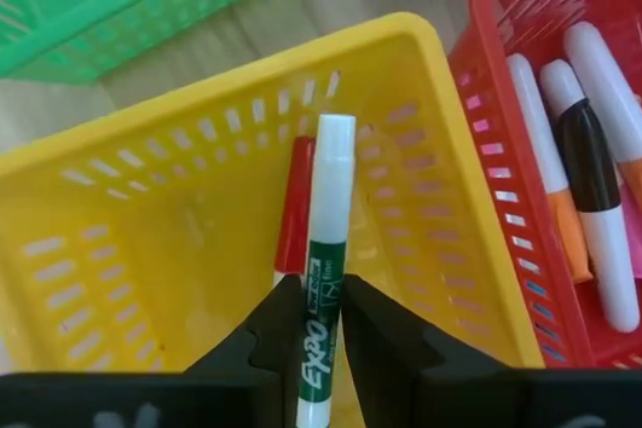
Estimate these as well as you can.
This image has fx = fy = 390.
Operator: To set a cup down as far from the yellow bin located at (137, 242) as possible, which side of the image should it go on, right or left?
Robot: Right
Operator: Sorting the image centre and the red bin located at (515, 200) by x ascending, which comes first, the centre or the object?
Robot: The centre
